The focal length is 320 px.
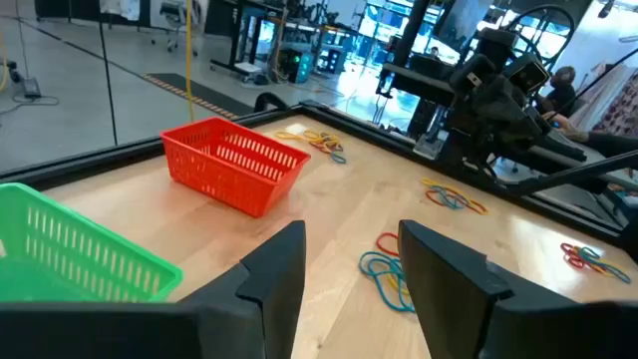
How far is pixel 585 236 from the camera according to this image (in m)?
0.610

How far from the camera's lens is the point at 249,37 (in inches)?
174.75

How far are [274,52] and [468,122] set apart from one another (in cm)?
416.5

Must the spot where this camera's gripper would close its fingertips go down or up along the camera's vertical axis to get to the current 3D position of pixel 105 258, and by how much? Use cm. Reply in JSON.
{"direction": "down", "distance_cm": 3.1}

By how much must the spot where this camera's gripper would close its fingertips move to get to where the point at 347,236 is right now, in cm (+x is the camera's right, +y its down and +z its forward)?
(2.1, 4.6, 28.1)

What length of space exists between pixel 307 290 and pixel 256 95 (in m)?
3.828

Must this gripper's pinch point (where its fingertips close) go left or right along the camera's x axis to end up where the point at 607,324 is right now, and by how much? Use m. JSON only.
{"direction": "right", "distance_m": 0.023}

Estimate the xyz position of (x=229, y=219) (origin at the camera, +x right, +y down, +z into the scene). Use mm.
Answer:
(-101, 41, 355)

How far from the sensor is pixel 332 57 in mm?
4264

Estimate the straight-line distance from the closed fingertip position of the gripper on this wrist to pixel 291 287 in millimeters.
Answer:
33

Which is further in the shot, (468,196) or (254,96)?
(254,96)

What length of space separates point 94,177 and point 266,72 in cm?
442.1

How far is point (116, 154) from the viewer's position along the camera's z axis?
373mm

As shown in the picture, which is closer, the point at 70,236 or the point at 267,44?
the point at 70,236

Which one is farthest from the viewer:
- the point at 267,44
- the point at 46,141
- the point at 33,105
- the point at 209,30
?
the point at 209,30

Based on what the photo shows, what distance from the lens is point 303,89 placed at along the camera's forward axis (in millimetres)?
4480

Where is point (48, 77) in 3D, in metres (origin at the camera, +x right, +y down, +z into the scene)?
(-2.290, -0.884, 2.677)

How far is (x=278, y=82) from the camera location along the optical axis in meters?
4.515

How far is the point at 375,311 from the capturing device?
0.977 feet

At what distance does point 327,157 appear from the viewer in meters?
0.597

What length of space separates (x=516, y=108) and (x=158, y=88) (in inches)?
136.05

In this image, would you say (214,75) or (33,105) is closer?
(33,105)

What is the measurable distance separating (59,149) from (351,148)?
77.34 inches

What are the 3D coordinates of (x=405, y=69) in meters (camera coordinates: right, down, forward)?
(0.276, -0.375, 1.066)

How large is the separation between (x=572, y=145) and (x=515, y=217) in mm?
551

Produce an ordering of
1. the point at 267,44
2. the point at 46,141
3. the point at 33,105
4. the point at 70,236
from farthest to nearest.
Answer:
the point at 267,44
the point at 33,105
the point at 46,141
the point at 70,236

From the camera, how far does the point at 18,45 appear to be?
9.857ft
